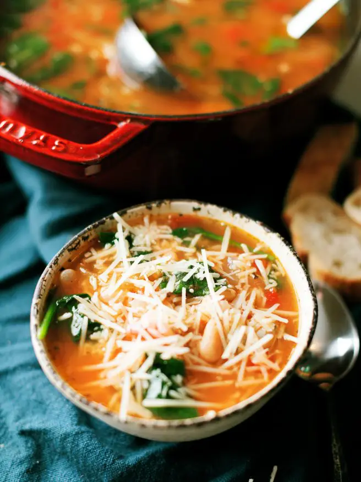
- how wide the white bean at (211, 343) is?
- 0.4 inches
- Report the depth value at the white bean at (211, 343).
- 14.9 inches
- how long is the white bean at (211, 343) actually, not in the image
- 0.8 inches
